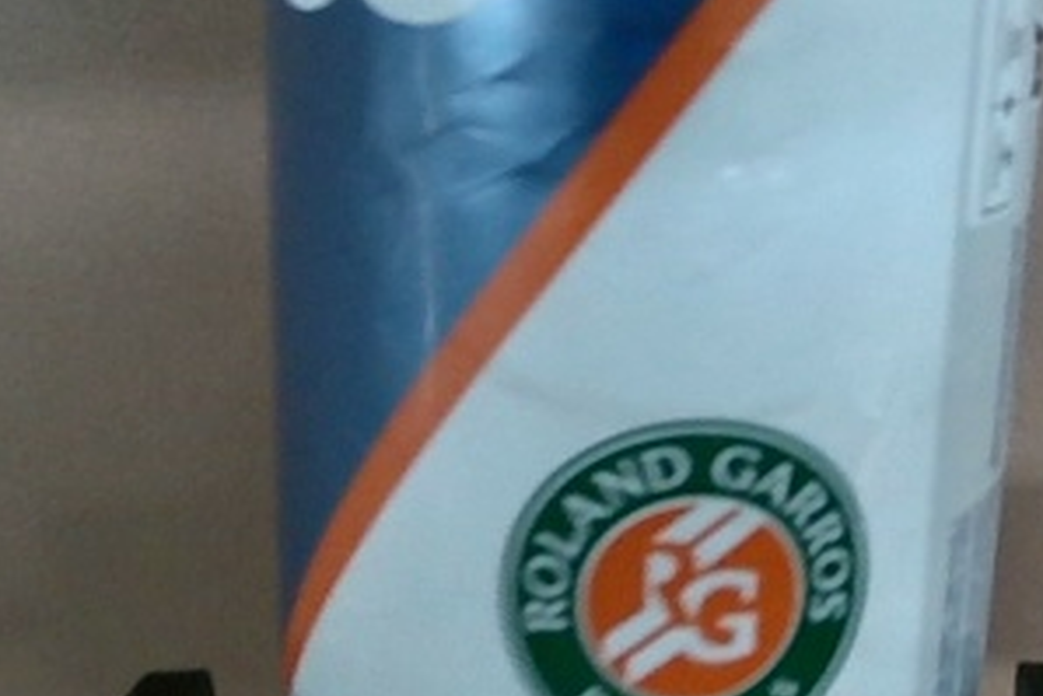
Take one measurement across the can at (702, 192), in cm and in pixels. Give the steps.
Real size ~ 6.3 cm
Edge pixels: (274, 192), (1027, 192)
Size in pixels = 1027 - 274 = 753 px
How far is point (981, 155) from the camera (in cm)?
10.9
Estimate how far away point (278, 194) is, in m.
0.113
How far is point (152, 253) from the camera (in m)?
0.175
